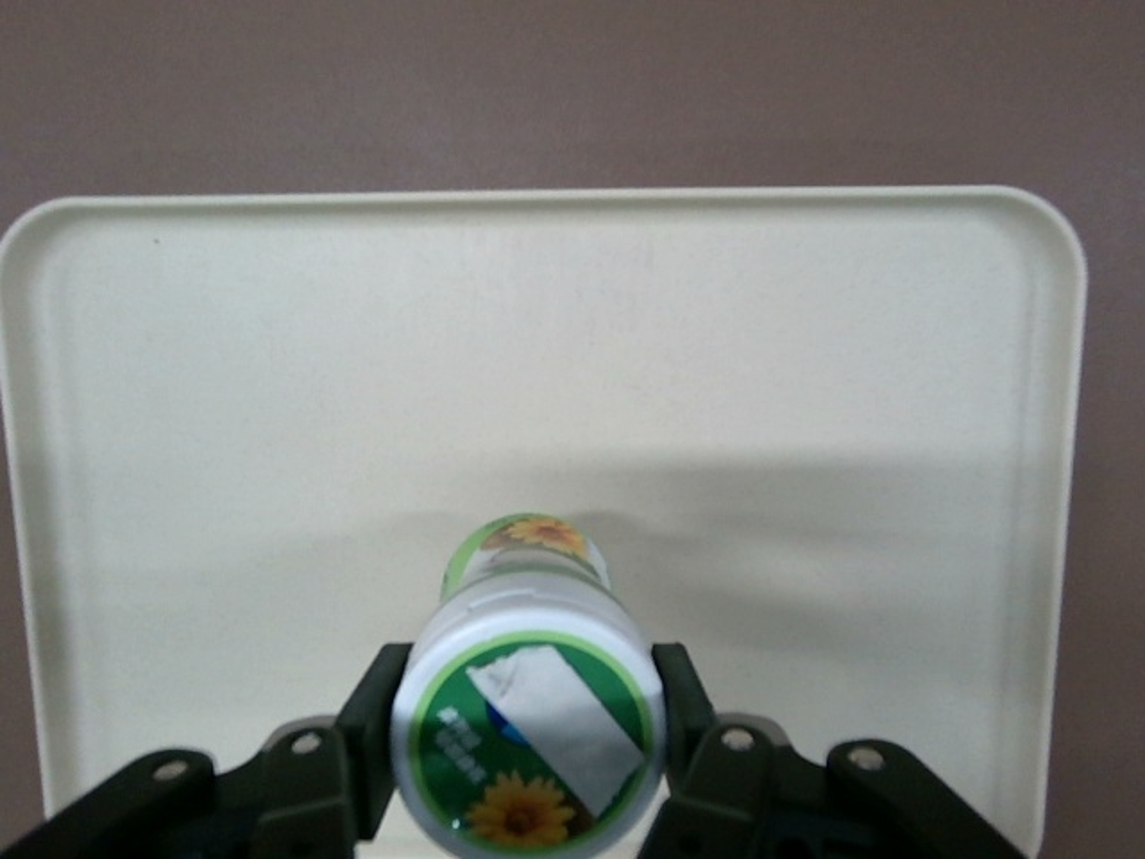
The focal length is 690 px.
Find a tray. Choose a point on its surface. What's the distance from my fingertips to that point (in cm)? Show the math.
Where the fingertips would meet: at (537, 667), depth ≈ 15.5 cm
Tray: at (793, 398), depth ≈ 25.4 cm
Forward = object depth − fingertip depth = 25.4 − 15.5 = 9.9 cm
Right of the fingertips ≈ 8.8 cm
Down from the fingertips ≈ -6.5 cm
Straight-line distance = √(forward² + right² + down²) = √(9.9² + 8.8² + (-6.5)²) = 14.8 cm
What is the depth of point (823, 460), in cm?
25.6
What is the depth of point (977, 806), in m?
0.269
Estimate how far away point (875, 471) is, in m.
0.256
